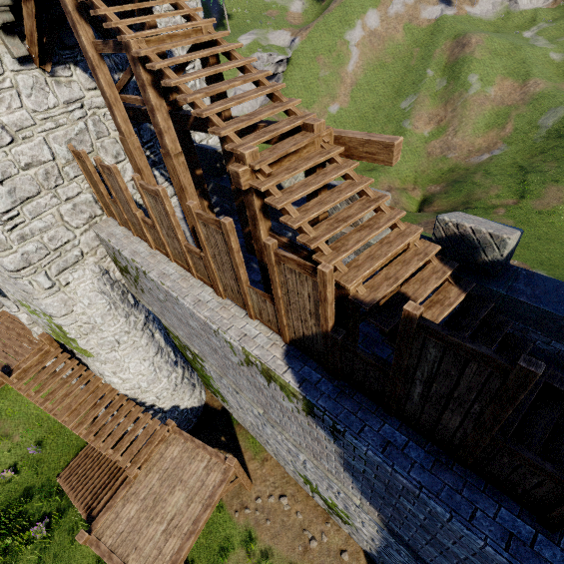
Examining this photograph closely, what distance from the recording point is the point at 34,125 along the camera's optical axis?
8.10m

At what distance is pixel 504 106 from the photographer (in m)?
45.2

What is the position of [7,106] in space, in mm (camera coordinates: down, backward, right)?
(-4039, -7585, -6322)

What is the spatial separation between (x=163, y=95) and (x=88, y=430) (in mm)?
11120

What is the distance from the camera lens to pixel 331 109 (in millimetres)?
52319

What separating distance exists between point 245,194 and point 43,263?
7.11 m

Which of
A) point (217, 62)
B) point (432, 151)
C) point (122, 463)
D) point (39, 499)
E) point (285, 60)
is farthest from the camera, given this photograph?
point (285, 60)

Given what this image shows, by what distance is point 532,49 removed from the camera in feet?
158

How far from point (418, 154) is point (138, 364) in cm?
4808

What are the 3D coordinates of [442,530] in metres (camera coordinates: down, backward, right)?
(3.14, -3.92, 2.03)

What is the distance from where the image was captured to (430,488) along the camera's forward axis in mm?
3818

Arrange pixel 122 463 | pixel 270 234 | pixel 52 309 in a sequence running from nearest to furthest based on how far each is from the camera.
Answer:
pixel 270 234, pixel 52 309, pixel 122 463

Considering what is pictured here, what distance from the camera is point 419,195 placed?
143 feet

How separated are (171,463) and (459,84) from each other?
59.3 m

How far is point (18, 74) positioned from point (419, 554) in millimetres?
12759

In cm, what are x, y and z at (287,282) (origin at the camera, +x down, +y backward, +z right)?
(2, -452, 9)

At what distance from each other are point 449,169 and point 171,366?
4537 cm

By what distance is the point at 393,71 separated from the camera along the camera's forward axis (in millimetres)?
53710

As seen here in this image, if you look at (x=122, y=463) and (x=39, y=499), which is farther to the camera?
(x=39, y=499)

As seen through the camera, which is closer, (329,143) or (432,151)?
(329,143)

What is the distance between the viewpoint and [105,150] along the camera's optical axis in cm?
974

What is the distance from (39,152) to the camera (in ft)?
27.3

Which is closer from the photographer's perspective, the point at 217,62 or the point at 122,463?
the point at 217,62
